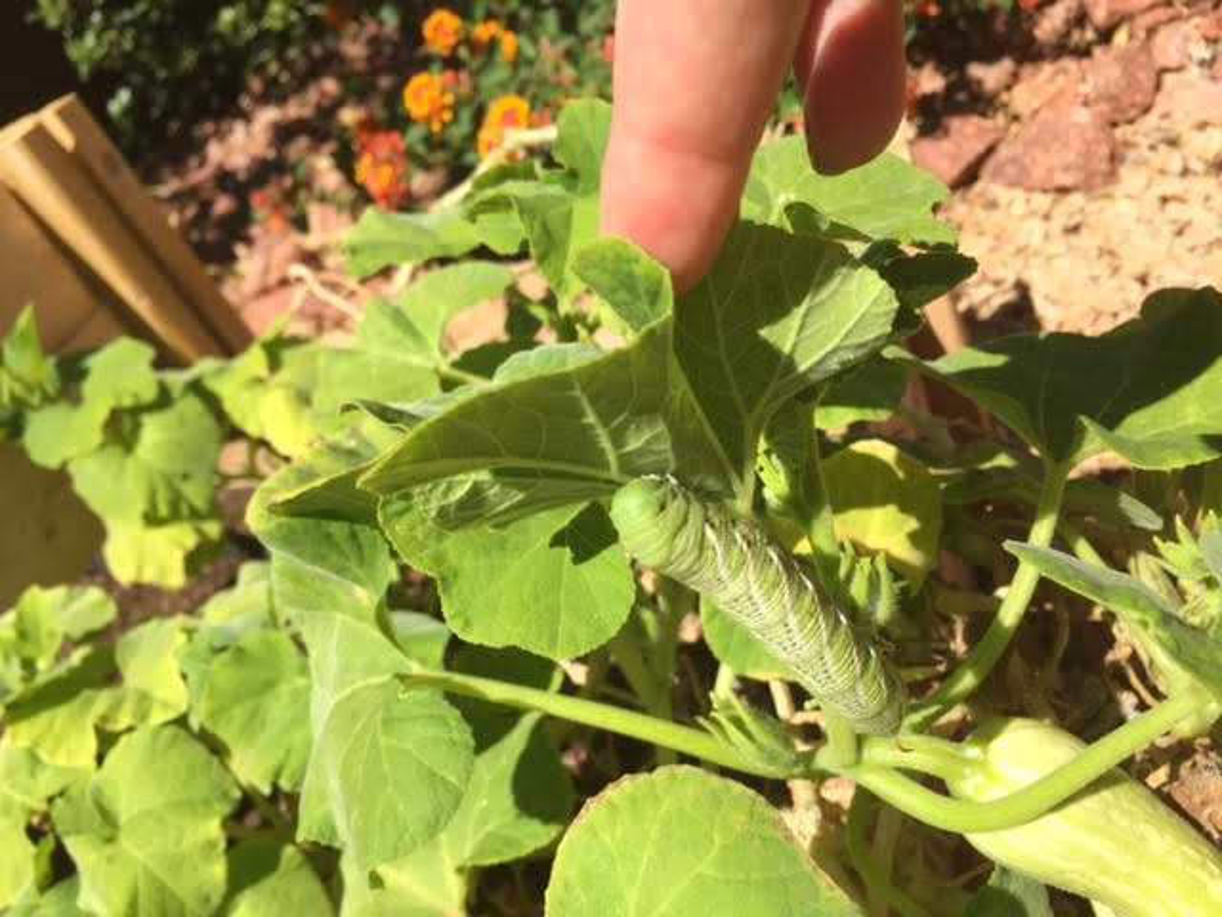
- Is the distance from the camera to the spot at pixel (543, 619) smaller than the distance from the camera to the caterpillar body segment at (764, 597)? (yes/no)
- No
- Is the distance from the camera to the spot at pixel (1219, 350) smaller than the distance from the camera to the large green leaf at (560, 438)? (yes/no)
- No
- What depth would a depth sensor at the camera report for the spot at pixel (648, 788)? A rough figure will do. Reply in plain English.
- The distance between the camera and the spot at pixel (648, 788) comes out to 13 inches.
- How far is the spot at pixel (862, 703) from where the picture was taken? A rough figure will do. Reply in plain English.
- Seen from the camera, the spot at pixel (862, 703) lies at a depth of 12 inches.
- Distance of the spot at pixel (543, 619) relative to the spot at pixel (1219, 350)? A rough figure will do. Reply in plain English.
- In the real scene, the spot at pixel (1219, 350) and the spot at pixel (543, 619) are separated by 6 inches, point to point.
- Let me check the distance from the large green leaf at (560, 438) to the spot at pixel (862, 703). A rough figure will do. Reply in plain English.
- The distance from the large green leaf at (560, 438) to the spot at pixel (862, 703) is 3 inches.
